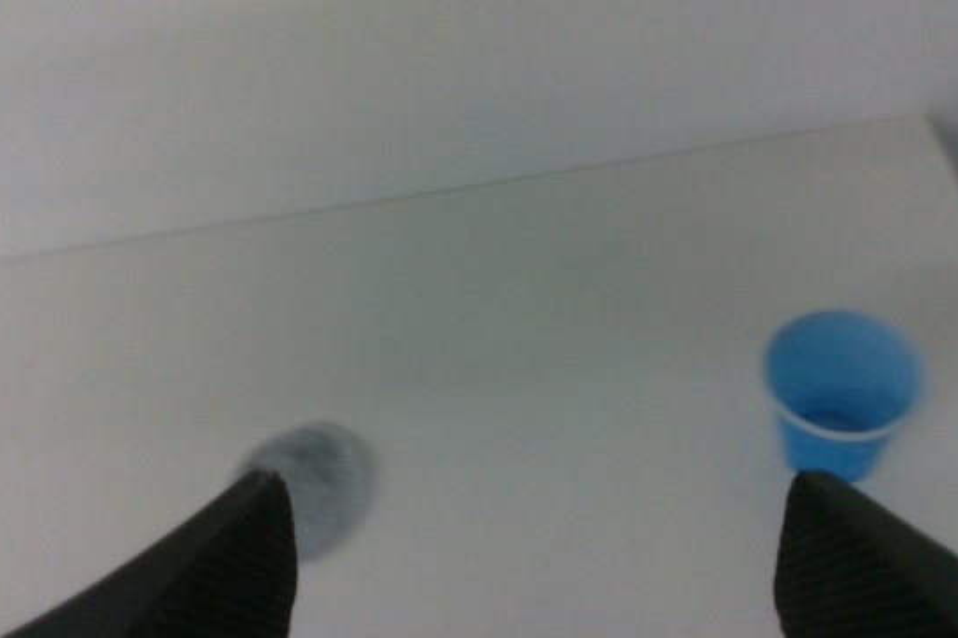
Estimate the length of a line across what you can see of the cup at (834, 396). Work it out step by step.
Actual span ≈ 7.0 cm
Edge pixels: (772, 396), (919, 396)
Apparent span = 919 - 772 = 147 px
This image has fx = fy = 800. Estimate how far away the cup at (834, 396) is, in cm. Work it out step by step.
Distance = focal length * actual span / apparent span = 800 * 7.0 / 147 = 38.1 cm
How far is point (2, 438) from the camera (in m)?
0.577
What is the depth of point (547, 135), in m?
0.585
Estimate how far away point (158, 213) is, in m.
0.646
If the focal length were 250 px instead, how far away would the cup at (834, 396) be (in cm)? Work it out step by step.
Distance = focal length * actual span / apparent span = 250 * 7.0 / 147 = 11.9 cm
